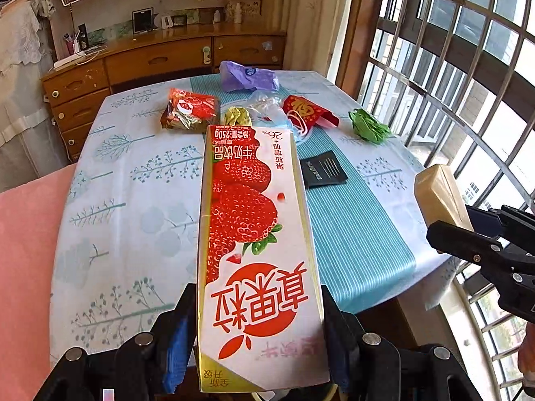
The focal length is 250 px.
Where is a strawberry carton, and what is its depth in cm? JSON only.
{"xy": [260, 296], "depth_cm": 9.1}
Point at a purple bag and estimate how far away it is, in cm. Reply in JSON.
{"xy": [237, 77], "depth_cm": 49.2}
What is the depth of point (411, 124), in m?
0.770
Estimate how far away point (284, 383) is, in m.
0.078
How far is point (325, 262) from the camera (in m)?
0.286
